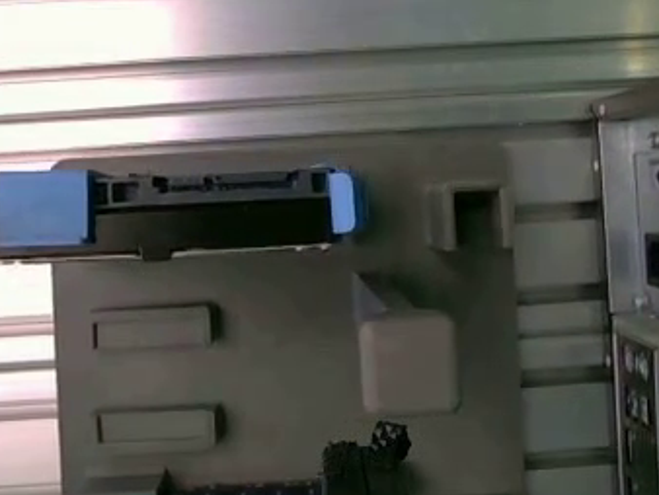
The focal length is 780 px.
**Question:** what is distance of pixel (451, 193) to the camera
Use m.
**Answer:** 0.327 m

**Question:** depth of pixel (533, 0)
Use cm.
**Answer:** 36.9 cm

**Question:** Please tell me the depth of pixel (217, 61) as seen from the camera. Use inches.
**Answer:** 14.4 in

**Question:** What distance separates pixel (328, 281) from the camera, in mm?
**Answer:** 366 mm

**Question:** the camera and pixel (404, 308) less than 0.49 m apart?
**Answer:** yes

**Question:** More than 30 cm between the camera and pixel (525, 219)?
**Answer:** yes

